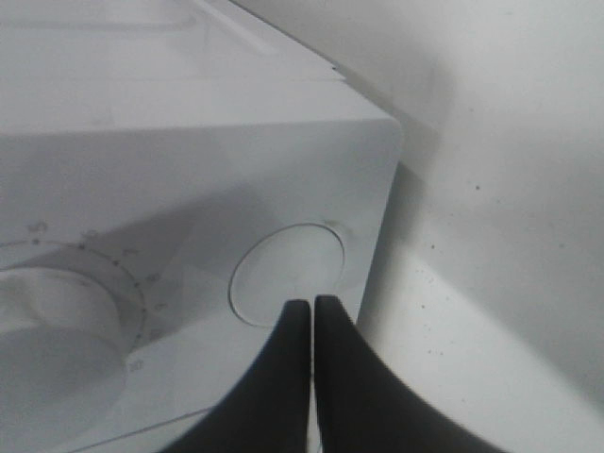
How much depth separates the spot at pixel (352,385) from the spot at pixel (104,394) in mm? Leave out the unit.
20
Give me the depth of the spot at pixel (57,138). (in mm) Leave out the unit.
85
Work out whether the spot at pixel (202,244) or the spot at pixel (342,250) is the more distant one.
spot at pixel (342,250)
